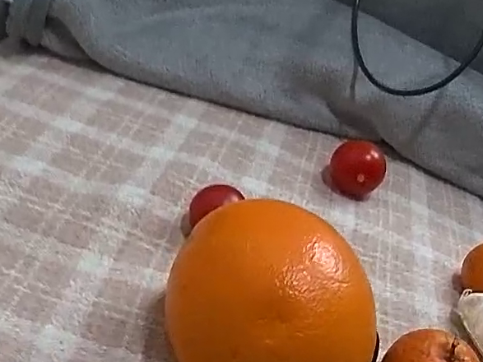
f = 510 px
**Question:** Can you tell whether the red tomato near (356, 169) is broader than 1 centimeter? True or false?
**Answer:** True.

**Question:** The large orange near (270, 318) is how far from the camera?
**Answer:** It's about 13.1 centimeters away.

